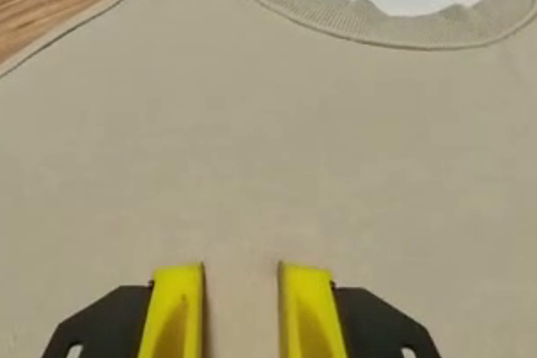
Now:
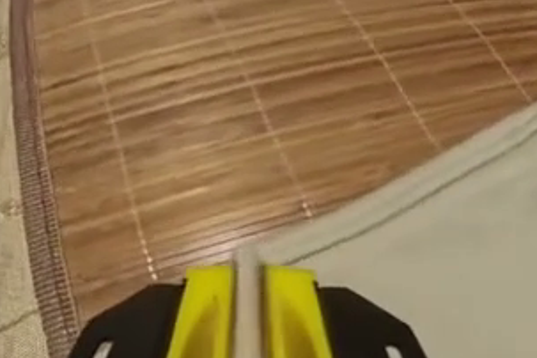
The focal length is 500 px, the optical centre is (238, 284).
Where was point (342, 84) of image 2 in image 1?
[9, 18]
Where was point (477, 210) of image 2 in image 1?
[68, 54]
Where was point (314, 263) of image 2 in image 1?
out of view
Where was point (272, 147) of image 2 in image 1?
out of view
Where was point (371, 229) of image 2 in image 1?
out of view
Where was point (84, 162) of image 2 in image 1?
out of view
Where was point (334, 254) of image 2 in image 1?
out of view
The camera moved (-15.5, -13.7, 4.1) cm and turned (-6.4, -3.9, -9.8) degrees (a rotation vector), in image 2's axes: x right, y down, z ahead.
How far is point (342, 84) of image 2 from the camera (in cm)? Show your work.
Same point in image 1: (9, 18)
Lens distortion: too large to triangulate
Depth by eye ≈ 24.0 cm
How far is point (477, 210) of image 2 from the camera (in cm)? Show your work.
Same point in image 1: (68, 54)
Lens distortion: too large to triangulate
Depth by eye ≈ 20.0 cm
